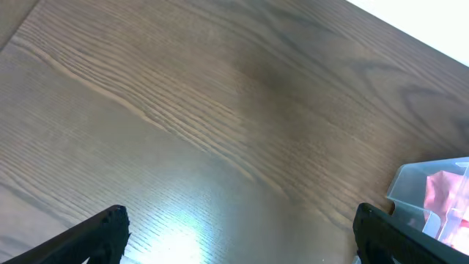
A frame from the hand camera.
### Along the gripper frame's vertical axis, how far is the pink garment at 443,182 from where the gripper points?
Move 133 mm down.

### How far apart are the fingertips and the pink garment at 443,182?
I estimate 372 mm.

